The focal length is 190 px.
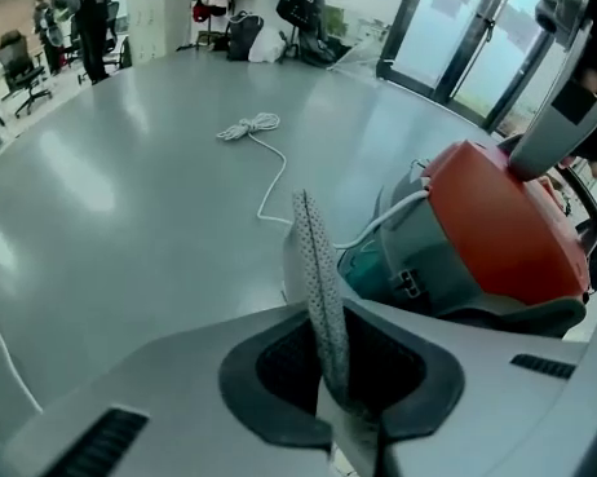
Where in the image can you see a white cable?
[250, 126]

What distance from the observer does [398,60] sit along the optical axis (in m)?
1.413

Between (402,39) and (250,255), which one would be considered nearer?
(250,255)

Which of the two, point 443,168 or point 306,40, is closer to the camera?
point 443,168

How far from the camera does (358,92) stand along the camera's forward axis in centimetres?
121.6

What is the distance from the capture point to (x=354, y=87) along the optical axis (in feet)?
4.177

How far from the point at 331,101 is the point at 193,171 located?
947mm

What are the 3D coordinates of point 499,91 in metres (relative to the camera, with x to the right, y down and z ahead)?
(2.254, -1.631, 1.098)

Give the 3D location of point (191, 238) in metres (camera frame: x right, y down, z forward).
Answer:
(-0.276, 0.006, 0.495)

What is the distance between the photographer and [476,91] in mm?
1252

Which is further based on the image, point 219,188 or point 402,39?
point 402,39

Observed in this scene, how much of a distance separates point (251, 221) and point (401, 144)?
2.926ft

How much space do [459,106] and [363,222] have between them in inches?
94.66

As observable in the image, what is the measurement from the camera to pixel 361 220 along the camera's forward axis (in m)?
0.585

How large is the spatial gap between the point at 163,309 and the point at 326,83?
1653 millimetres

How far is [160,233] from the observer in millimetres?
490

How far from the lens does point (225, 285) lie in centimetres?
45.1

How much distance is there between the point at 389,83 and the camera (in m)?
1.597
